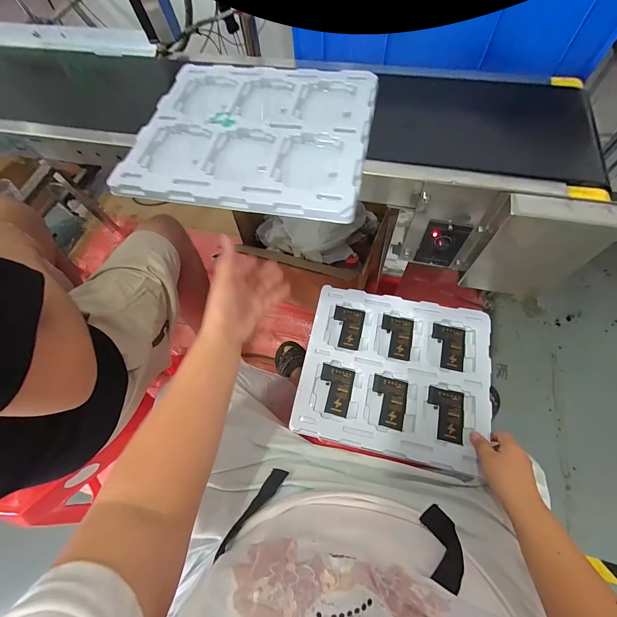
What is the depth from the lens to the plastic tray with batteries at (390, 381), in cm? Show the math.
Edges: (302, 363), (492, 409)
Real span across the view ≈ 34.3 cm
Apparent span = √((492 - 302)² + (409 - 363)²) = 195 px
Focal length ≈ 300 px
Distance from the camera = focal length × real span / apparent span = 300 × 34.3 / 195 = 52.8 cm
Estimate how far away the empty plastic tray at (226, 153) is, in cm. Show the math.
Edges: (116, 165), (359, 195)
Real span across the view ≈ 34.1 cm
Apparent span = √((359 - 116)² + (195 - 165)²) = 245 px
Distance from the camera = focal length × real span / apparent span = 300 × 34.1 / 245 = 41.8 cm
